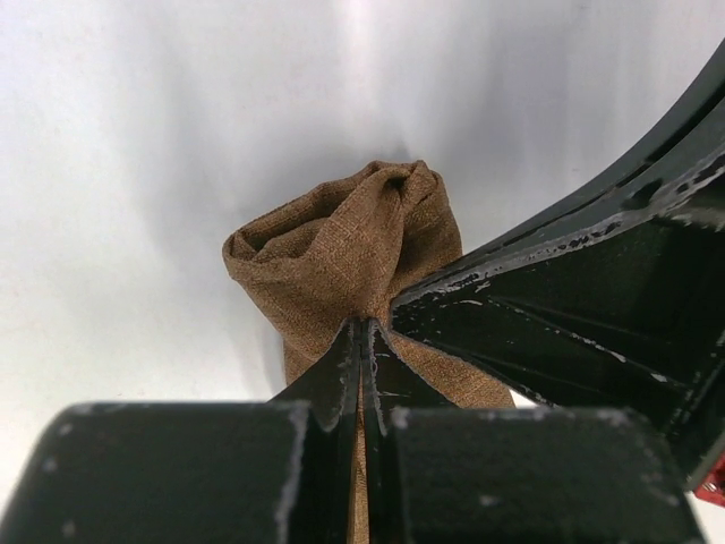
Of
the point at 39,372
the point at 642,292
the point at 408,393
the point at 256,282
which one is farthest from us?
the point at 39,372

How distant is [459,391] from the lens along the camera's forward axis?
18.8 centimetres

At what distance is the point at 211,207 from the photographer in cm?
16.2

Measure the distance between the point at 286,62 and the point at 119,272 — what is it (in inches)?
3.78

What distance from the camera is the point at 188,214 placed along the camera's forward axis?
0.529 feet

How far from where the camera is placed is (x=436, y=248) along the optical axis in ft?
0.53

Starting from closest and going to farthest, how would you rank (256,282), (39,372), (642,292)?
(642,292), (256,282), (39,372)

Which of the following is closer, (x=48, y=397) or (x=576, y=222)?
(x=576, y=222)

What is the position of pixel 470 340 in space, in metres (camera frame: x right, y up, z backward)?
(0.032, -0.021, -0.133)

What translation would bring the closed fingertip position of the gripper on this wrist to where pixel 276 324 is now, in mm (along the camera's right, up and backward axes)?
(-27, -1, -2)

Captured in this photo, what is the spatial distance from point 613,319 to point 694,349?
0.02 metres

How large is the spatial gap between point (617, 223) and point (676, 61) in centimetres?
13.2

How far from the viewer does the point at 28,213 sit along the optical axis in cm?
15.1

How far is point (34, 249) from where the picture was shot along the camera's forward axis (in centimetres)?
15.4

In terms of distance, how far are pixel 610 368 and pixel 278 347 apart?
0.12 meters

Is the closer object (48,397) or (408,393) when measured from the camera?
(408,393)

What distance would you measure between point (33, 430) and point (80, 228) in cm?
8.2

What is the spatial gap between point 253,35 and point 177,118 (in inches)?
1.50

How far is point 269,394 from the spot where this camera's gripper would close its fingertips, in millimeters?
62

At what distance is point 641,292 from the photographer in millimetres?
108

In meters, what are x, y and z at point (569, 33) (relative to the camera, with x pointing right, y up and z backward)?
(0.080, 0.092, -0.172)

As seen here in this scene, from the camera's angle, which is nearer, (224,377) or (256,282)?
(256,282)

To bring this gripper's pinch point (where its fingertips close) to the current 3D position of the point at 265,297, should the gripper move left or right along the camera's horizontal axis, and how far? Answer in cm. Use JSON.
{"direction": "left", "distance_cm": 2.9}

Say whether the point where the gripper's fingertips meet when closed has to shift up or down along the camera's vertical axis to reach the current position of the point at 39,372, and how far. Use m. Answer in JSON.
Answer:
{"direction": "down", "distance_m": 0.021}

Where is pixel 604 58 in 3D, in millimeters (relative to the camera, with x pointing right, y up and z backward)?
(97, 84, -177)

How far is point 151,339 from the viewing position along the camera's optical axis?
0.17 meters

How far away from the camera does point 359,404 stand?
8.4 cm
